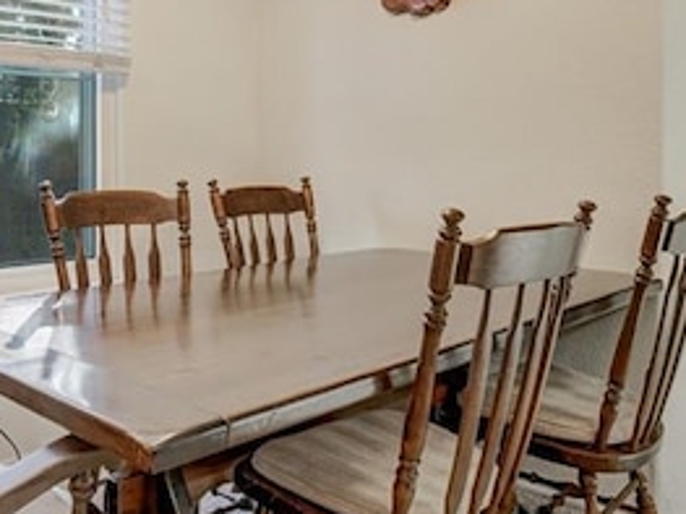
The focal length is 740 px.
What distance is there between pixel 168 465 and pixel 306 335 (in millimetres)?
593

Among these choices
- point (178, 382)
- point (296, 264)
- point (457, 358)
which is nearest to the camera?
point (178, 382)

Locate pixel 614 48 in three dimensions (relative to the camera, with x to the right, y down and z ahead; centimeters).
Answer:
(83, -67, 244)

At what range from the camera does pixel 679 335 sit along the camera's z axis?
2.00 m

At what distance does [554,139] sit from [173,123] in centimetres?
144

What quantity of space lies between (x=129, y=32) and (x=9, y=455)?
5.20 ft

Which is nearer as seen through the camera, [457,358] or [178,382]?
[178,382]

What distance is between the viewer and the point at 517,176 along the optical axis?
268cm

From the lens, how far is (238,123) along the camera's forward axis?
10.7ft

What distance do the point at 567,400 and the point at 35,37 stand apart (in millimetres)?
2034

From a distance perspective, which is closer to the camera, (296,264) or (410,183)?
(296,264)

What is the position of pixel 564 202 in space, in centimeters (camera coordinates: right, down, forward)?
(71, -20, 261)

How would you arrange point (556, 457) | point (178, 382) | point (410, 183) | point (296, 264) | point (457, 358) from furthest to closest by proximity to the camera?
point (410, 183), point (296, 264), point (556, 457), point (457, 358), point (178, 382)

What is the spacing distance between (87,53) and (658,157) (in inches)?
76.1

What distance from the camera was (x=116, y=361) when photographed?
1350mm

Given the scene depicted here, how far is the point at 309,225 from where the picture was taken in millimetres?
2637

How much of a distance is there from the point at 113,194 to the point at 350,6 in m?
1.44

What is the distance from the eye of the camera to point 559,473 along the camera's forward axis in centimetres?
268

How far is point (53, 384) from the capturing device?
1197mm

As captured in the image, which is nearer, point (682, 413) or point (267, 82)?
point (682, 413)

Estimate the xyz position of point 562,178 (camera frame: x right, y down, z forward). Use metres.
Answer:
(0.70, -0.28, 2.60)

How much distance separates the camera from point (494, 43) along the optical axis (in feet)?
8.72

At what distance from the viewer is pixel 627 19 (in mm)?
2398
